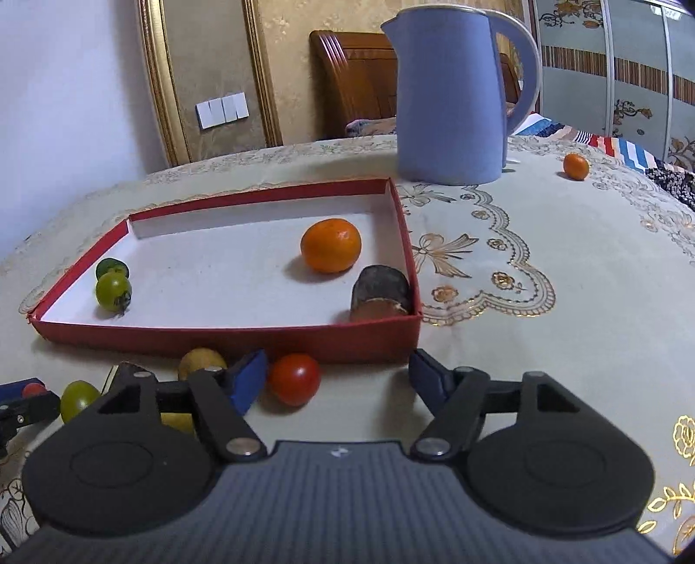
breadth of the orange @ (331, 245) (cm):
4.3
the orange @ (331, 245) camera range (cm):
22.3
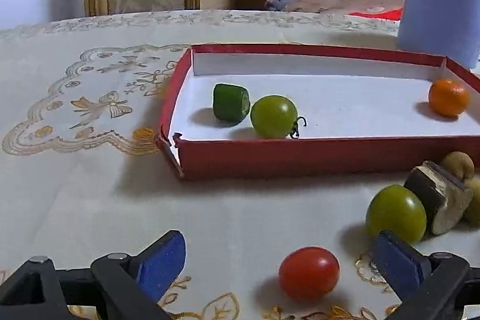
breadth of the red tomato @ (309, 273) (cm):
2.8
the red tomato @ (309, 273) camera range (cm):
15.1
